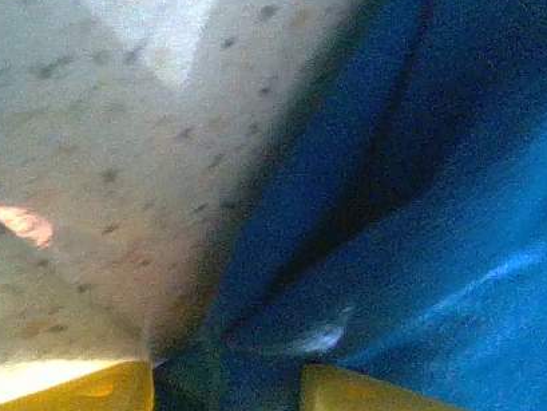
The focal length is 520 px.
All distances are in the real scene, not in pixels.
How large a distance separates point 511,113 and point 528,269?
0.04 meters

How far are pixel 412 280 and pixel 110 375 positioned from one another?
0.163 feet

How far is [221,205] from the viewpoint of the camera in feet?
0.26

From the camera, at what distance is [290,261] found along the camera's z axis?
3.26 inches

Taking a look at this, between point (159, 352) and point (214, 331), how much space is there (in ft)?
0.05

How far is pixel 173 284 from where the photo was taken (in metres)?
0.08

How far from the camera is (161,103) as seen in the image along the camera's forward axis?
6.1 cm

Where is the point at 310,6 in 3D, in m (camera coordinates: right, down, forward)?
(0.005, -0.025, 0.065)

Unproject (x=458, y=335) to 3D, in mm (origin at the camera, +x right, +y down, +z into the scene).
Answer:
(35, 25, 104)

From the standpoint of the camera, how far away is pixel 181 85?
0.199 ft

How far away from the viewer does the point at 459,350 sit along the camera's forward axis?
0.347ft

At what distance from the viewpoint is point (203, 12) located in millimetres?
57

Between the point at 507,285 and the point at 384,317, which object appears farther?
the point at 507,285

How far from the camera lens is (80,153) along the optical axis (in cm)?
5.8

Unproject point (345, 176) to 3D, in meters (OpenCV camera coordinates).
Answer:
(0.011, -0.004, 0.080)

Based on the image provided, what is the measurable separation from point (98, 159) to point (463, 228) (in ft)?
0.18

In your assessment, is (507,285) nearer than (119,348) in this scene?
No

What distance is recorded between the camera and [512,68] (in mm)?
75

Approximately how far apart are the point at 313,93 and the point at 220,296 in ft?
0.11

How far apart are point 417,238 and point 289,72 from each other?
3.2cm
